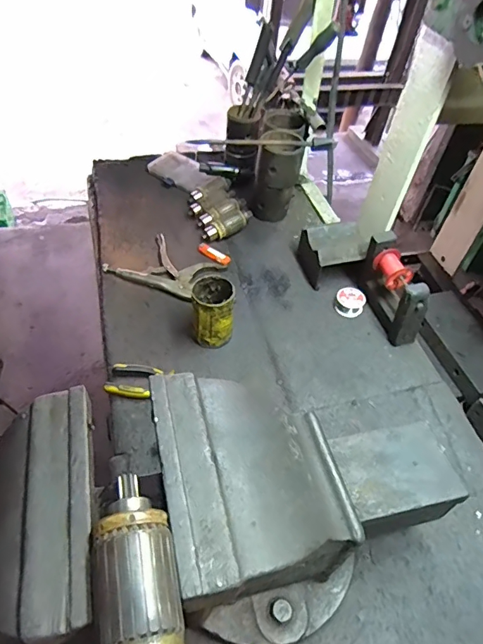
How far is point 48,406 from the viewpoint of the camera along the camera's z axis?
41.2 cm

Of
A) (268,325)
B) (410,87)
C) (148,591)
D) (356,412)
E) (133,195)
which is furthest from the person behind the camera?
(133,195)

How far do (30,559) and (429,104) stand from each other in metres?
1.032

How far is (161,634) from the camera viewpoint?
11.19 inches

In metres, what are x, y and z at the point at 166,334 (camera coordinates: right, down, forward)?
(-0.143, 0.023, 0.846)

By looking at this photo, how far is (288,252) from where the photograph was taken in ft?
3.331

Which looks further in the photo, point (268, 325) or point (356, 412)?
point (268, 325)

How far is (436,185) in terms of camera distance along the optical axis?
2338mm

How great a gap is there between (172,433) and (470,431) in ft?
1.865

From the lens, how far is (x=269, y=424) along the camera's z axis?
0.462m

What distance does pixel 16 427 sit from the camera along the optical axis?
1.339ft

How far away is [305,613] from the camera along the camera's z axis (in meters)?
0.523

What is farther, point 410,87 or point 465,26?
point 410,87

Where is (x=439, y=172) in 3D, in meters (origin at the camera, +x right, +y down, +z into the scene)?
(0.997, -0.756, 2.285)

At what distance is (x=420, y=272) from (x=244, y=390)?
1.138m

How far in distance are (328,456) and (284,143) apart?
0.622m

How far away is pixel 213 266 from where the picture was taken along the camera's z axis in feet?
3.131

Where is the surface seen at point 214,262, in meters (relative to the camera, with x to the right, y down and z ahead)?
(-0.059, -0.130, 0.970)

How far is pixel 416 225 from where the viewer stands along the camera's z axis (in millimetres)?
2521

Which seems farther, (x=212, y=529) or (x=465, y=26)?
(x=465, y=26)

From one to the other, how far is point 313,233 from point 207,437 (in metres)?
0.619

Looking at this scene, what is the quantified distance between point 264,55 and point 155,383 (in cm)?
84.5

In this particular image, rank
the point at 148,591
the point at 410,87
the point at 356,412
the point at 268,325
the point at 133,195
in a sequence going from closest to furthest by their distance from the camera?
the point at 148,591, the point at 356,412, the point at 268,325, the point at 410,87, the point at 133,195
